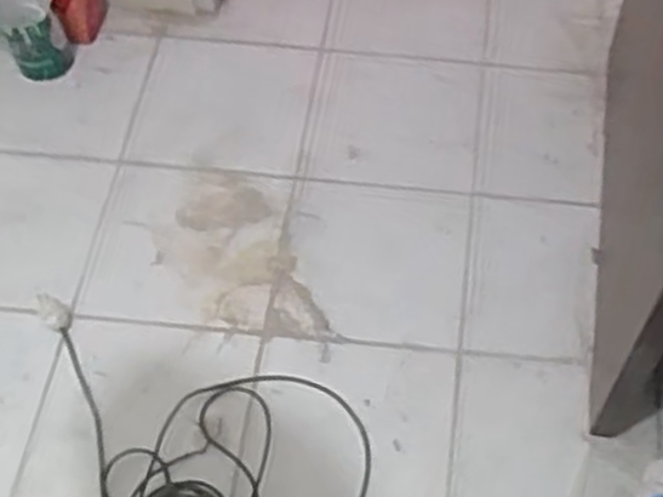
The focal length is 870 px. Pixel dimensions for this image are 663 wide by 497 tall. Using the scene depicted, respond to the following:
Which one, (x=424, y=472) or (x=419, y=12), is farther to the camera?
(x=419, y=12)

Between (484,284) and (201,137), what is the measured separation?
1.997 feet

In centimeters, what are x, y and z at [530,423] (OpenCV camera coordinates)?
(30.3, 26.6, 127.9)

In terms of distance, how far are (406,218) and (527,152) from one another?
11.63 inches

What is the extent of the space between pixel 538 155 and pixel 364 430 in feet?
2.043

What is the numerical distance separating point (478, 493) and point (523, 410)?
0.502 ft

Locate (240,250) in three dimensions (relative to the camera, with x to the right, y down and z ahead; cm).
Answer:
(-14.6, 0.6, 147.9)

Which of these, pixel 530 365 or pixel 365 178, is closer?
pixel 530 365

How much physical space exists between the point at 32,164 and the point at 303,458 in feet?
2.476

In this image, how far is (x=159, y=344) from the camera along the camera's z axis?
4.519 feet

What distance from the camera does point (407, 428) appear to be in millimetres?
1260

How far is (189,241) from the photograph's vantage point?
1500 mm

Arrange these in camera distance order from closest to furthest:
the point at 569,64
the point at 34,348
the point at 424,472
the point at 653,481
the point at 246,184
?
the point at 653,481
the point at 424,472
the point at 34,348
the point at 246,184
the point at 569,64

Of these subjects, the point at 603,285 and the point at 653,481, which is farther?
the point at 603,285

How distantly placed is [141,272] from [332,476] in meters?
0.479

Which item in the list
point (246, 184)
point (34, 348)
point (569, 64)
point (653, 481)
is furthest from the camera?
point (569, 64)

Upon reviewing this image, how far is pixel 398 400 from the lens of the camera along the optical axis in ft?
4.214

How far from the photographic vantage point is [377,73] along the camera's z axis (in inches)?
66.62

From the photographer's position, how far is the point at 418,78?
1.680 meters

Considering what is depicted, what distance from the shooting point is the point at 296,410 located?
1298mm

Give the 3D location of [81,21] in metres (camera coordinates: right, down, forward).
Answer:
(-0.448, -0.408, 1.714)

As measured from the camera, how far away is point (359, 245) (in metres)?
1.458

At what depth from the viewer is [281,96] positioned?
169.6 centimetres
